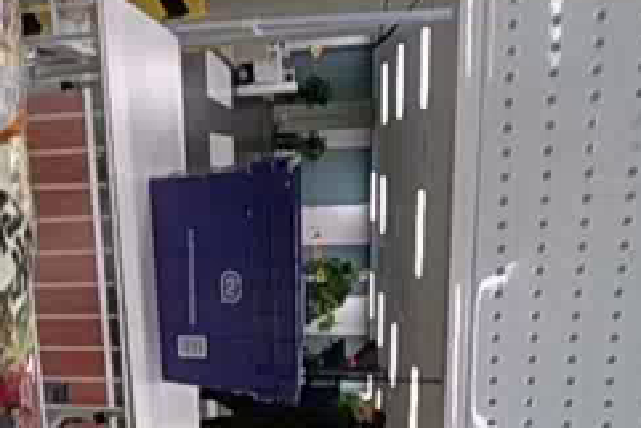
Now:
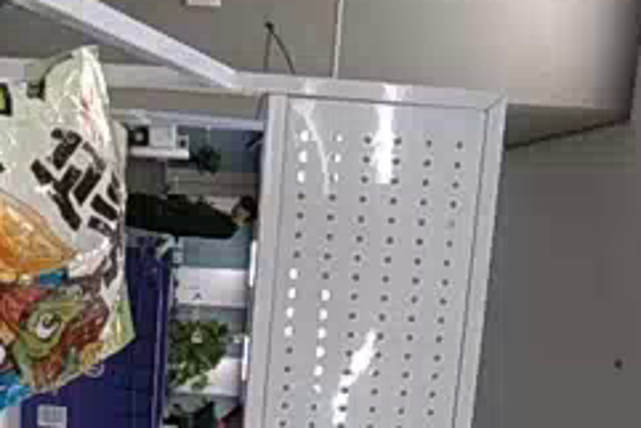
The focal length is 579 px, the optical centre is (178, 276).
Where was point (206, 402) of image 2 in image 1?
[333, 342]
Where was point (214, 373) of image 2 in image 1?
[340, 312]
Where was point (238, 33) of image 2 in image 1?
out of view
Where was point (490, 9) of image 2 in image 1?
out of view
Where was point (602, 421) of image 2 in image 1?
out of view
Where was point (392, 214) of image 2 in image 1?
out of view
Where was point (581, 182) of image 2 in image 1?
out of view
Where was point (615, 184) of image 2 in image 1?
out of view
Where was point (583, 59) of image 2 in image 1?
out of view
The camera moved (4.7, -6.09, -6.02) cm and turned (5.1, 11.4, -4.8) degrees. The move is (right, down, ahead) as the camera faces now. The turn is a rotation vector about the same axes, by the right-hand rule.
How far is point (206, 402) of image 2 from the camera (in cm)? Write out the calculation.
Same point in image 1: (333, 342)
Lens distortion: small
Corrected for the turn = (333, 342) rotated by (-5.1, -11.4, 4.8) degrees = (208, 400)
Shift in x = 208 - 206 = 2 px, too small to triangulate
Depth by eye: about 858.3 cm
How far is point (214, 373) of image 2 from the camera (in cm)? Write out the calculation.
Same point in image 1: (340, 312)
Lens distortion: small
Corrected for the turn = (340, 312) rotated by (-5.1, -11.4, 4.8) degrees = (216, 371)
Shift in x = 216 - 214 = 2 px, too small to triangulate
Depth by eye: about 895.5 cm
